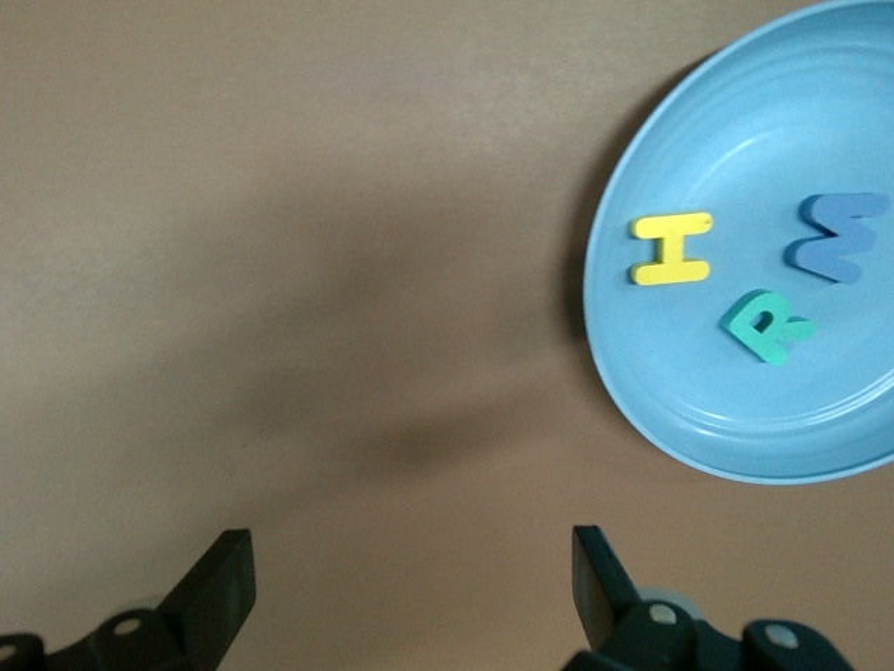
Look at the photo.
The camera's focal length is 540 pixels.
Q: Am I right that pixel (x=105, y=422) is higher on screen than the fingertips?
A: yes
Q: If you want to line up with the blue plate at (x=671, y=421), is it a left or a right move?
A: right
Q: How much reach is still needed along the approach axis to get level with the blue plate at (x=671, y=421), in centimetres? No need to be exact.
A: 9
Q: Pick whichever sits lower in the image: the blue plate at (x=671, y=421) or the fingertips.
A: the fingertips
